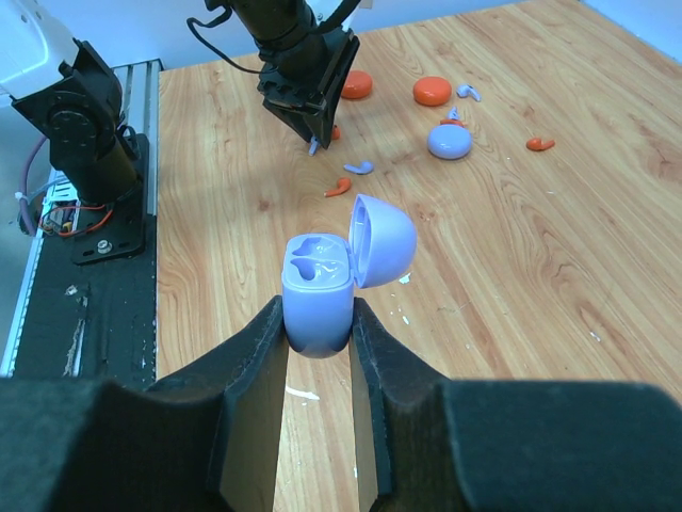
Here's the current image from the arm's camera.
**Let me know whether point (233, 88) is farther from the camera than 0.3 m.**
Yes.

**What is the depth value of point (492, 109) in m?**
0.526 m.

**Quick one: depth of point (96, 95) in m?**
0.358 m.

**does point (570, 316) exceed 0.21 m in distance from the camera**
Yes.

